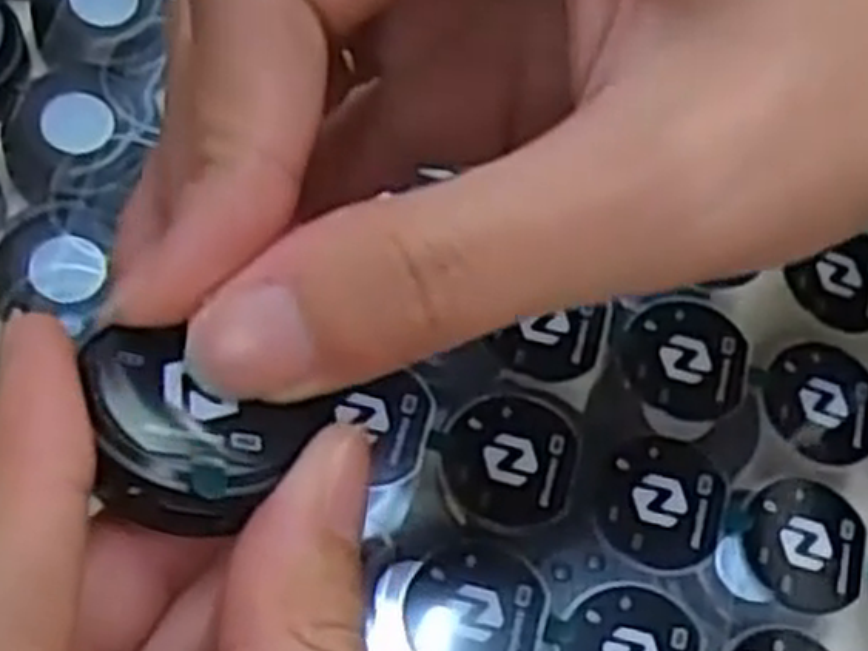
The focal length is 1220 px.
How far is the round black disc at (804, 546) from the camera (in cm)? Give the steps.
Edges: (805, 479), (805, 613)
Real span ≈ 2.4 cm
Span in pixels = 613 − 479 = 134 px
Depth = focal length × real span ÷ span in pixels = 1220 × 2.4 ÷ 134 = 21.9 cm
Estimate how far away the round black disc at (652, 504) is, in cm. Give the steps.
Edges: (660, 437), (660, 572)
Real span ≈ 2.4 cm
Span in pixels = 572 − 437 = 135 px
Depth = focal length × real span ÷ span in pixels = 1220 × 2.4 ÷ 135 = 21.7 cm
